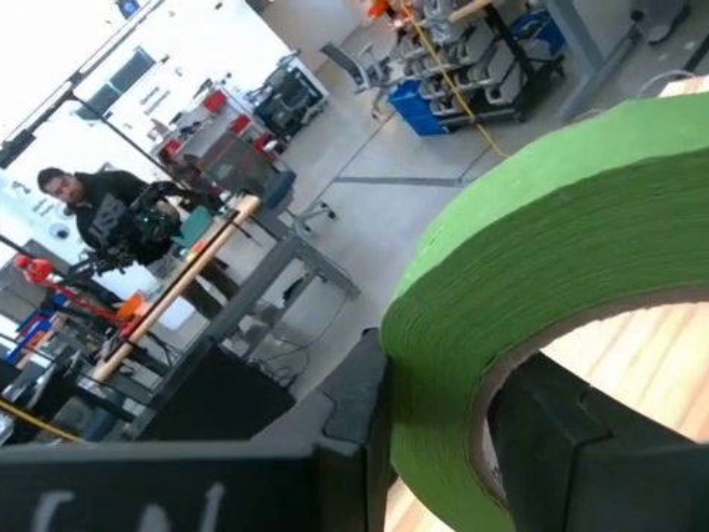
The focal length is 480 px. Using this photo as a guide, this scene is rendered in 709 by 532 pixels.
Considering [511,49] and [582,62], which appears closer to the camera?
[582,62]

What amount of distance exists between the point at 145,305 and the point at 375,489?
2990 millimetres

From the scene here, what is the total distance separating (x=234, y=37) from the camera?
441.9 centimetres

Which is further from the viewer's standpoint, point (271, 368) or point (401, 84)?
point (401, 84)

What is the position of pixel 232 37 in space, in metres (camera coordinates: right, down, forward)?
(-1.085, -2.054, 4.415)

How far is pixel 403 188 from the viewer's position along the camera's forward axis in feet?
11.712

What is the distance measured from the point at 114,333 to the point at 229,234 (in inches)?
34.95

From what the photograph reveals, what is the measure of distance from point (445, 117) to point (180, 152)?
6.835ft

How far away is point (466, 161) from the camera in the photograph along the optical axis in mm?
3063

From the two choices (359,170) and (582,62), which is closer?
(582,62)

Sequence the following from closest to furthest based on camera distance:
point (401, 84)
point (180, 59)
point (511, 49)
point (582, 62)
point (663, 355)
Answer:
point (663, 355)
point (582, 62)
point (511, 49)
point (401, 84)
point (180, 59)

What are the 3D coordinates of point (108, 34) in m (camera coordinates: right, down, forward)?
(-1.930, -1.826, 3.950)

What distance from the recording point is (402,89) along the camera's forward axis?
12.199ft

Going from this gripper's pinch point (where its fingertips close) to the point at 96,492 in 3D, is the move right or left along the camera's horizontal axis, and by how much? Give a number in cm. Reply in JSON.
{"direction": "left", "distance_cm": 3.9}

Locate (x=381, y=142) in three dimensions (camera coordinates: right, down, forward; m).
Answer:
(0.279, -1.211, 4.711)

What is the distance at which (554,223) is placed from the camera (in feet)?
0.233

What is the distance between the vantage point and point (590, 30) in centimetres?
263.7

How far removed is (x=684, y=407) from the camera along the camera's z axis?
354 millimetres

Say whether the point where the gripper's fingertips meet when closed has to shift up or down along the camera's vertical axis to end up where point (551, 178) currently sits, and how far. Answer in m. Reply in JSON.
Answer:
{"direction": "up", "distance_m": 0.034}

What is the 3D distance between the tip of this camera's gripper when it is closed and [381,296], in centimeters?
263.3

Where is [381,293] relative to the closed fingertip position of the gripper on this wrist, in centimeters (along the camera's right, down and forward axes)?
(14.4, 13.7, 265.2)

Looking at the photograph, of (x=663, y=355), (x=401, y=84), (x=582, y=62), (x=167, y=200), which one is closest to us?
(x=663, y=355)

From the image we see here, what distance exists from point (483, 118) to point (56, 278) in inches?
106.86

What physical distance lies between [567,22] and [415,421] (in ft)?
9.497

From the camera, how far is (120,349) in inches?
101.39

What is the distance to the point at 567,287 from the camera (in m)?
0.075

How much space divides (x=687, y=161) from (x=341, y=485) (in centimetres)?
6.1
